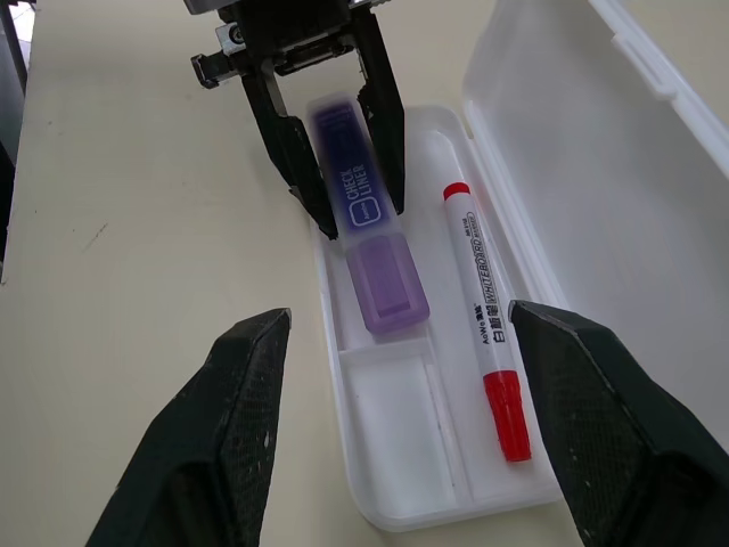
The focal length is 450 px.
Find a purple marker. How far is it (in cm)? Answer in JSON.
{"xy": [391, 296], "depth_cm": 17.6}
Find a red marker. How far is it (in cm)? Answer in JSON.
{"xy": [502, 388], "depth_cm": 16.6}
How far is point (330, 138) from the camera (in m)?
0.202
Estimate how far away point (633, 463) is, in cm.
6.1
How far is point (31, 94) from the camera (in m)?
0.257
